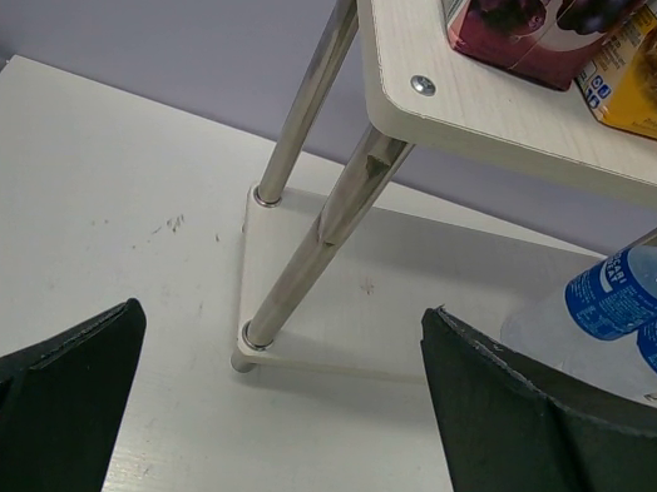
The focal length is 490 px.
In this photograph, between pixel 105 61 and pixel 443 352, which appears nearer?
pixel 443 352

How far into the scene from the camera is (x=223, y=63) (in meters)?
0.575

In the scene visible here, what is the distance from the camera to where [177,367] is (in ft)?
1.488

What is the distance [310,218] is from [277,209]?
0.036 meters

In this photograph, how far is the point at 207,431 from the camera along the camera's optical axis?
0.433m

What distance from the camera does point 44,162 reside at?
51.4 cm

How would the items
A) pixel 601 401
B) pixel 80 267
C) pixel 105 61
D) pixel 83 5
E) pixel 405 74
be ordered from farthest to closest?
pixel 105 61, pixel 83 5, pixel 80 267, pixel 405 74, pixel 601 401

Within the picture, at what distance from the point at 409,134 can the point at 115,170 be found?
0.431 m

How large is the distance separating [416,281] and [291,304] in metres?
0.205

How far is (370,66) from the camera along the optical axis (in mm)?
221

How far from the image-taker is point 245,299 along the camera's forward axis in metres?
0.443

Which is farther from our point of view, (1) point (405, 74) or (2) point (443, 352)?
(1) point (405, 74)

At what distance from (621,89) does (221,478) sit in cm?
40.3

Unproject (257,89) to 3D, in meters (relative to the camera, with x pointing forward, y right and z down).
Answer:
(0.601, -0.087, -0.192)

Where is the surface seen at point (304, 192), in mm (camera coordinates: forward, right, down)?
(539, -27, -59)

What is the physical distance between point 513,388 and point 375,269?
0.433 meters

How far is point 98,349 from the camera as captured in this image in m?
0.114

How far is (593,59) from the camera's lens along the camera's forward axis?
0.256 m

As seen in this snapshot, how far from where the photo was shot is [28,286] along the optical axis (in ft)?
1.444

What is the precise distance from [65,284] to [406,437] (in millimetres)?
371

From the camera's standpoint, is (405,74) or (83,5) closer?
(405,74)

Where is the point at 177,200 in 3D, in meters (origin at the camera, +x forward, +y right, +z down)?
(0.551, -0.172, -0.051)

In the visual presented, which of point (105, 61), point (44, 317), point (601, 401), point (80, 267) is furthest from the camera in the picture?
point (105, 61)
